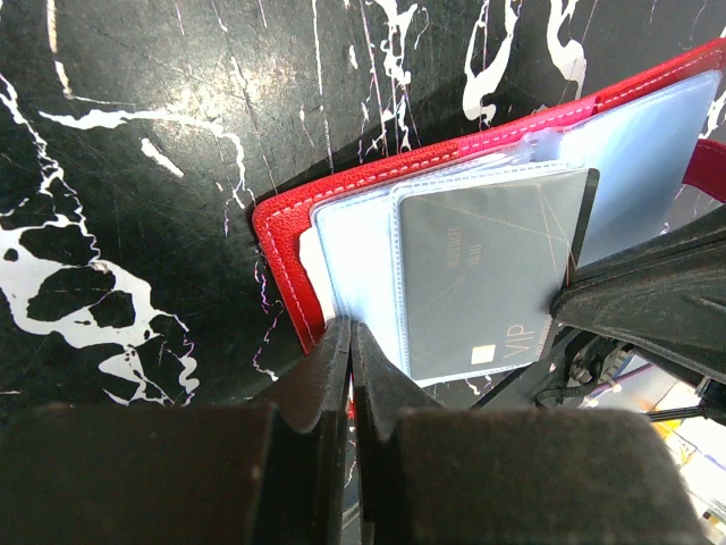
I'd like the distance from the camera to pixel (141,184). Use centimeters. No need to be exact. Around 9cm
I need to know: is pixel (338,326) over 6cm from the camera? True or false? True
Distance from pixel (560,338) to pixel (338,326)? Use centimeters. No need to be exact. Around 23cm
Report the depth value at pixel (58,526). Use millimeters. Around 29mm
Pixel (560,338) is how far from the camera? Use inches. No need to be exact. Around 12in
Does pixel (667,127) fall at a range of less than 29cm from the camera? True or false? True
